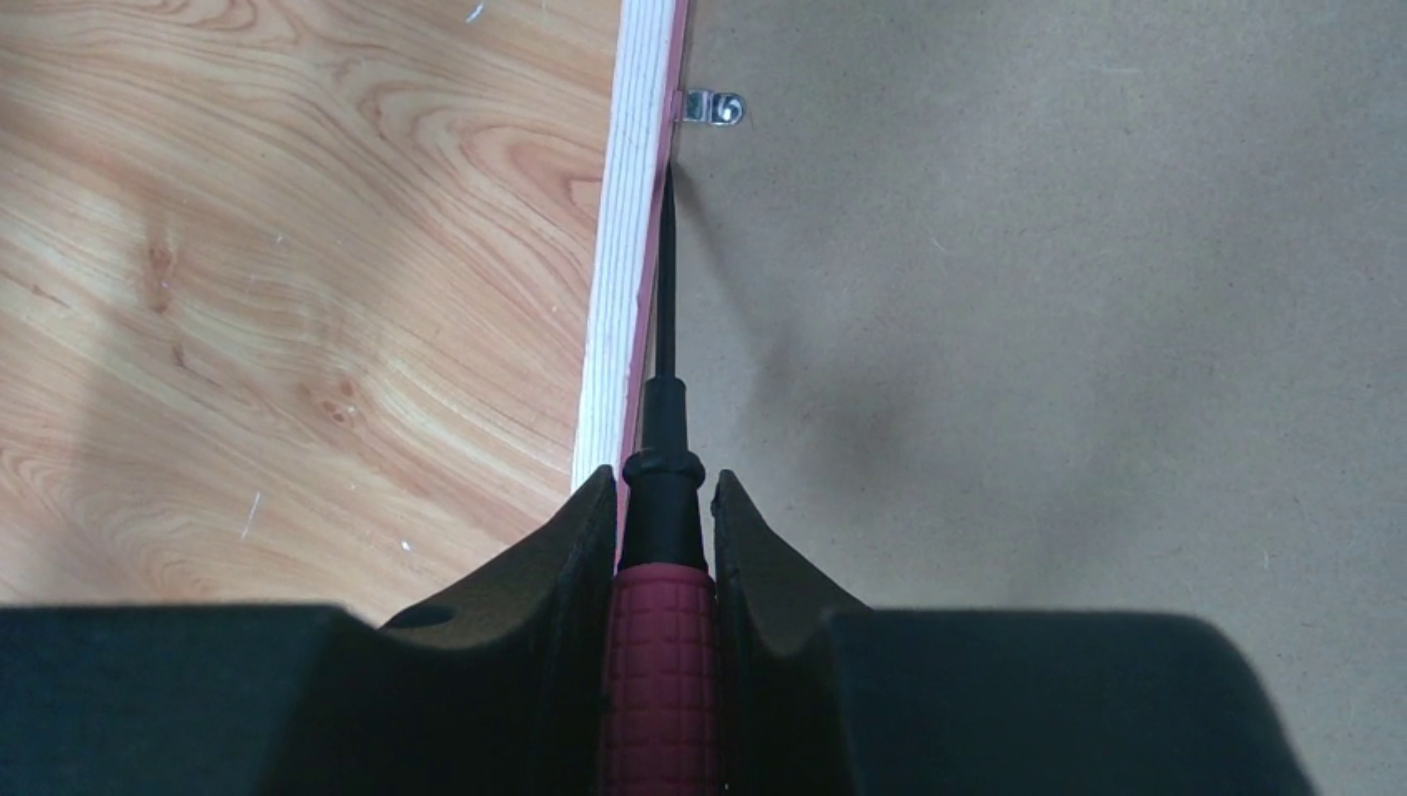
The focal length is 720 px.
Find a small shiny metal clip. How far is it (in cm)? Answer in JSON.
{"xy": [714, 108], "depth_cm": 18.3}
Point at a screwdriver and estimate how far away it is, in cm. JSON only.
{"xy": [664, 664], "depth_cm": 10.1}
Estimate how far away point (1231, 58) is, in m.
0.15
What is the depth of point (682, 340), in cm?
19.6
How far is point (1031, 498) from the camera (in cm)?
17.5
